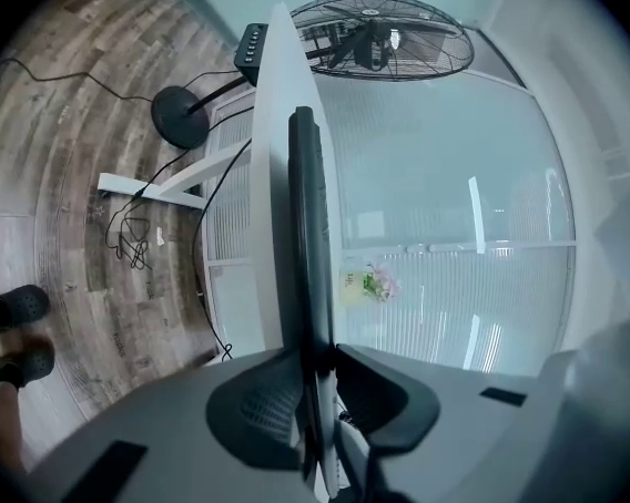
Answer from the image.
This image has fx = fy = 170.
(1) Identify the one closer to the camera: the point at <232, 122> or the keyboard at <307, 223>. Answer in a sentence.
Solution: The closer one is the keyboard at <307, 223>.
(2) How far back from the lens is the point at <308, 254>? No need to be exact. Answer in a sentence.
Solution: The camera is 0.09 m from the point at <308, 254>.
(3) How much distance separates the camera from the point at <367, 186>? No need to be exact. Tell me briefly.
Solution: Approximately 0.63 m.
(4) Report the point-to-point distance between the point at <308, 254> and the point at <354, 317>. No need to be exact. Tell me briefly.
Solution: approx 0.64 m
(5) What's the z-distance of the point at <354, 317> from the camera? No need to be exact. Tell me briefly.
Solution: Approximately 0.65 m.
(6) Find the depth of the point at <333, 154>. No need to be exact. Tell me briefly.
Solution: Looks like 0.65 m.
(7) Compute the norm of the vector from the point at <352, 125> to the keyboard at <307, 223>. No need to be exact. Answer in a sentence.
Solution: The distance is about 0.79 m.
